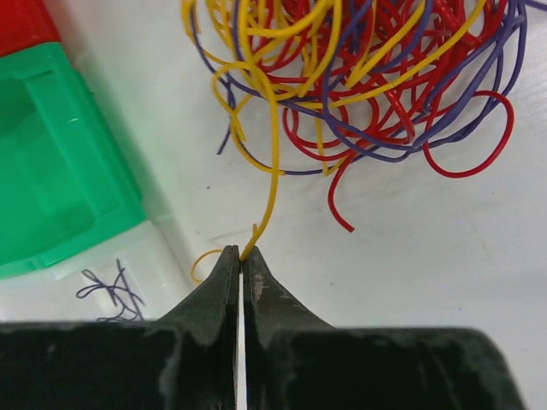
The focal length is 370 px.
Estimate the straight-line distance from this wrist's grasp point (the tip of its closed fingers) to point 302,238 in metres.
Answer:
0.072

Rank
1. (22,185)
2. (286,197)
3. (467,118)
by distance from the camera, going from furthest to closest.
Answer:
(22,185) > (286,197) > (467,118)

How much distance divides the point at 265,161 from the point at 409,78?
0.087 metres

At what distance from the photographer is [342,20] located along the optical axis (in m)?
0.149

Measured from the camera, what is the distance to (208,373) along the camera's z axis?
45 mm

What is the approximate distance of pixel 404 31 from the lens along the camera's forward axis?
13.4 cm

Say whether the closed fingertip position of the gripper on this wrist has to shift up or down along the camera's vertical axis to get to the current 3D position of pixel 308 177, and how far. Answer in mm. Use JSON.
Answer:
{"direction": "up", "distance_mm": 34}

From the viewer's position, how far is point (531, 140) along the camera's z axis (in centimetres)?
14.6

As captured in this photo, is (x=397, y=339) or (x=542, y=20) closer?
(x=397, y=339)

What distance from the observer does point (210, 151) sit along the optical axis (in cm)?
22.1

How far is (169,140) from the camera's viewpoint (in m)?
0.233

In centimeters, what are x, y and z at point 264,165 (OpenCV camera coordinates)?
(-0.5, -2.1, 19.2)

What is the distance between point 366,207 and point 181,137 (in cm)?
11.9

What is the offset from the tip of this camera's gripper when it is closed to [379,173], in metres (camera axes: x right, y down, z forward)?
(0.062, -0.034, 0.030)

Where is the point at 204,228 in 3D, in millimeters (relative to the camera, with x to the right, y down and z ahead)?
(-47, 16, 250)

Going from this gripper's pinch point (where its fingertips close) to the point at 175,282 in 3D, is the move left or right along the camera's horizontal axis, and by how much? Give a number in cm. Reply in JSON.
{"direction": "left", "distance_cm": 5.4}

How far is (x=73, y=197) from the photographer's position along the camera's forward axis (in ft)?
1.014

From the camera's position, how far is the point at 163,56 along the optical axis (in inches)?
8.19

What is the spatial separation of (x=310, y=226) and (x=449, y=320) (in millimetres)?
85

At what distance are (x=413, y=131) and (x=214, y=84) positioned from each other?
0.339 ft

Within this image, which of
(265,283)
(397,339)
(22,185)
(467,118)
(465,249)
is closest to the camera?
(397,339)

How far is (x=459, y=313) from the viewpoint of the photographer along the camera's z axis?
18.9cm

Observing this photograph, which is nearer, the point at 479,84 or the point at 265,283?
the point at 265,283

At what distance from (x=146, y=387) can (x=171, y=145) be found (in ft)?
0.715

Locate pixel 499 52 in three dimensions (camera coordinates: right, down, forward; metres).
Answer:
(0.079, -0.054, 0.135)

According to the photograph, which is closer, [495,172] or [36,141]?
[495,172]

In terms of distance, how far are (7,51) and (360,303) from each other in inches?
9.74
